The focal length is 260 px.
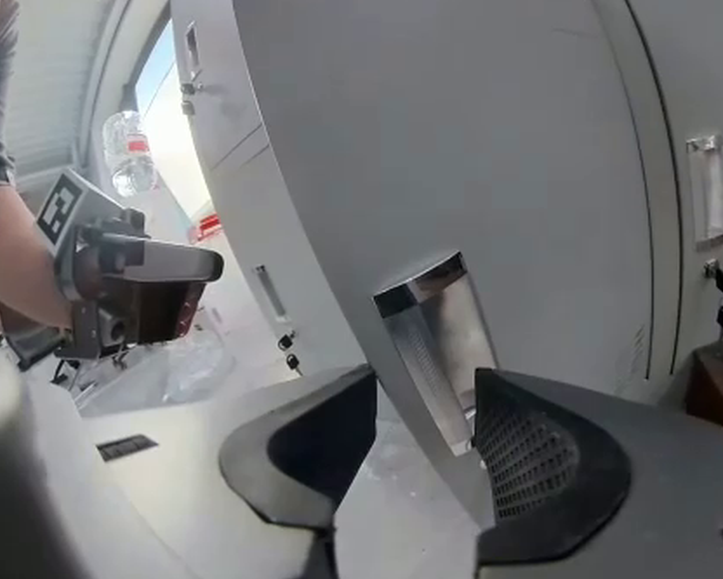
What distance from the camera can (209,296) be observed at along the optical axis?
875mm

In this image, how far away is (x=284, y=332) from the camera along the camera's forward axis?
0.503 meters

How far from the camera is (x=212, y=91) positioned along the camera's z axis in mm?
340

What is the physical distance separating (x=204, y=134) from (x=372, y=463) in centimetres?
62.0

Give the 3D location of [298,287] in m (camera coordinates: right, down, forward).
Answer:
(-0.098, -0.002, 0.421)

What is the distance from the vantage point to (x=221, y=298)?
2.883 feet

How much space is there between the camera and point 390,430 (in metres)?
0.465

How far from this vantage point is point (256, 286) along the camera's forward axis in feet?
1.590

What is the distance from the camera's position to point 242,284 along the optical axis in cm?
85.9

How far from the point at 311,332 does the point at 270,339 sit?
0.524m

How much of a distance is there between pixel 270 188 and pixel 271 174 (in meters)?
0.021

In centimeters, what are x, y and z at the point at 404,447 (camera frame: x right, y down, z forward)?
(5.9, 26.7, 42.0)

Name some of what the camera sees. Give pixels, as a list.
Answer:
- door [454, 122]

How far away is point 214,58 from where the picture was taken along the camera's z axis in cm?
31.0
